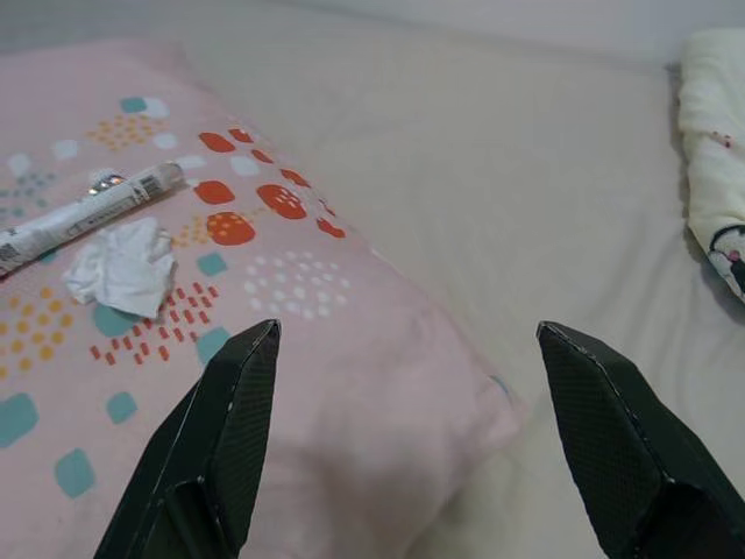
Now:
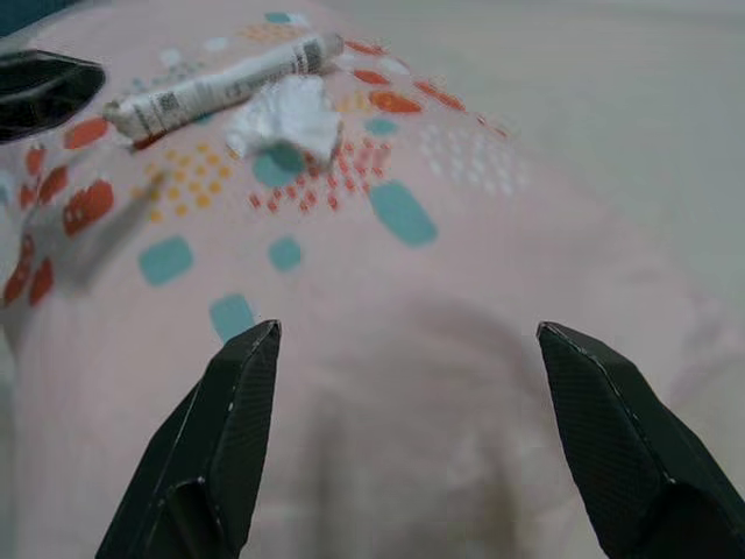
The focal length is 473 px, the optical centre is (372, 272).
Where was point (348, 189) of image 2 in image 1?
[177, 338]
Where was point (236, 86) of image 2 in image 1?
[77, 226]
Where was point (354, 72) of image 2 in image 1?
[198, 188]
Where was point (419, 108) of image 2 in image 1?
[253, 233]
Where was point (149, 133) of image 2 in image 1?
out of view
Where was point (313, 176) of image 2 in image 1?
[147, 326]
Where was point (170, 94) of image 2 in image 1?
[7, 246]
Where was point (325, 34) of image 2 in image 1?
[162, 163]
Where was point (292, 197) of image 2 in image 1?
[128, 348]
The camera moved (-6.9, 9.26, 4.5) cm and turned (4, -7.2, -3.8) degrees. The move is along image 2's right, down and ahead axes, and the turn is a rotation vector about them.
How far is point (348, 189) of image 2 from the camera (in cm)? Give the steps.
Match in image 1: (177, 338)
Lens distortion: small
With the camera's turn undone = (177, 338) rotated by (-4, 7.2, 3.8) degrees = (237, 358)
Disparity in y = 358 - 189 = 169 px
Pixels from centre = 358 - 272 = 86 px
Depth = (focal length * move down - pixels from centre * move ahead) / disparity = (473 * 9.26 - 86 * 4.5) / 169 = (4379.98 - 387) / 169 = 3992.98 / 169 = 23.6 cm
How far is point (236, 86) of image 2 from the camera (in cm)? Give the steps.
Match in image 1: (77, 226)
Lens distortion: small
With the camera's turn undone = (77, 226) rotated by (-4, 7.2, 3.8) degrees = (158, 245)
Disparity in y = 245 - 86 = 159 px
Pixels from centre = 245 - 272 = -27 px
Depth = (focal length * move down - pixels from centre * move ahead) / disparity = (473 * 9.26 - (-27) * 4.5) / 159 = (4379.98 - (-121.5)) / 159 = 4501.48 / 159 = 28.3 cm
